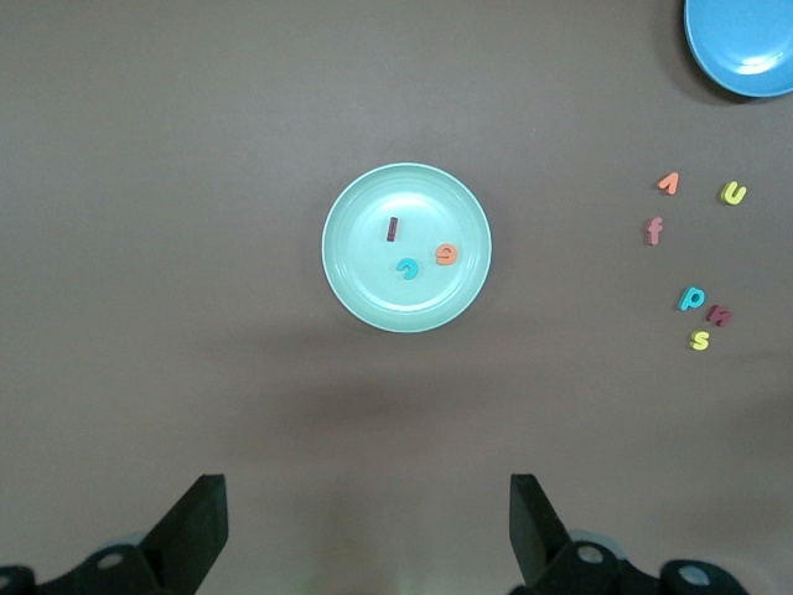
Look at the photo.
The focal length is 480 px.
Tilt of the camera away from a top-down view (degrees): 10
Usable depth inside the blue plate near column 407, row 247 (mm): 18
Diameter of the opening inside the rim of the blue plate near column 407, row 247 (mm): 185
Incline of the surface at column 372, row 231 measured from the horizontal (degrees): 1
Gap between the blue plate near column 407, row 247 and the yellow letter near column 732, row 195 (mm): 297
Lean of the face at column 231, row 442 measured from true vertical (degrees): 90
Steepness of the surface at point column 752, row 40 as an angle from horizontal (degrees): 0
